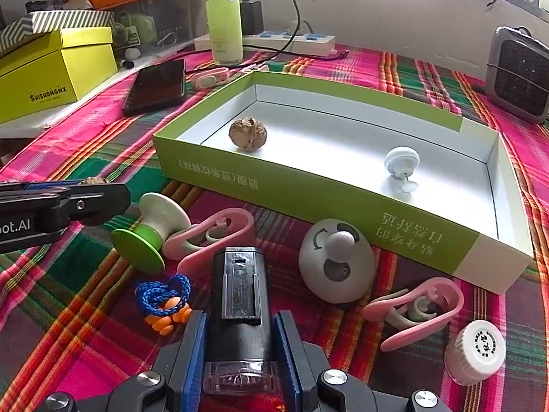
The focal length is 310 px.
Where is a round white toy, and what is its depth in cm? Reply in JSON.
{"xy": [337, 258], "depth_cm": 13.3}
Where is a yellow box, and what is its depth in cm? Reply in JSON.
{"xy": [56, 69], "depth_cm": 35.8}
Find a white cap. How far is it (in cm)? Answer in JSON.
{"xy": [477, 352], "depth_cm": 9.3}
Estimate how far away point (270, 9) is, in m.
0.533
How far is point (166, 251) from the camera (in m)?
0.155
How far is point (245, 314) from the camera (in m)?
0.111
